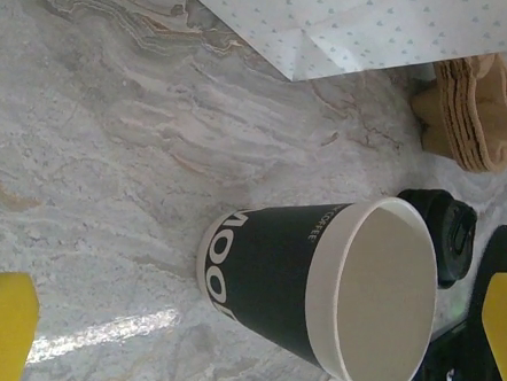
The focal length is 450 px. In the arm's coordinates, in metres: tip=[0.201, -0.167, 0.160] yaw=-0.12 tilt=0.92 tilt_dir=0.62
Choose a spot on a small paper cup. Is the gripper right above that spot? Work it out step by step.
Small paper cup: at (275, 290)
Spot straight below the gripper: (28, 237)
Gap right in the image ≈ 0.083 m
Gap up in the image ≈ -0.024 m
Image right, in the arm's axes = (cos(yaw), sin(yaw)) = (cos(-0.12), sin(-0.12)) = (0.993, -0.120)
Image up, in the arm's axes = (-sin(yaw), cos(yaw)) = (0.120, 0.993)
Move = gap right * image right + gap up * image up = 0.083 * (0.993, -0.120) + (-0.024) * (0.120, 0.993) = (0.080, -0.034) m
New position = tip + move = (0.201, -0.167) + (0.080, -0.034) = (0.281, -0.201) m
Distance to move = sqrt(0.080^2 + (-0.034)^2) = 0.087 m
Lined up (within 0.02 m)? 0.087 >= 0.02, so no
